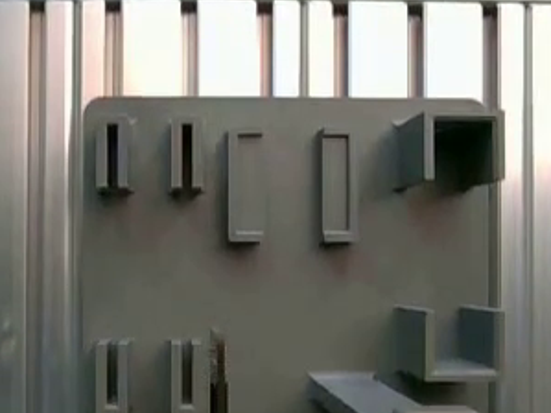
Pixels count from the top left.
Looking at this photo, what's the depth of point (524, 305) (millimeters)? Number only.
Answer: 401
Less than 900 millimetres between the lens and point (445, 249)? Yes or no?
Answer: yes
Can you tell how far point (535, 196) is from the camera (millimeters)? Number only.
Answer: 407
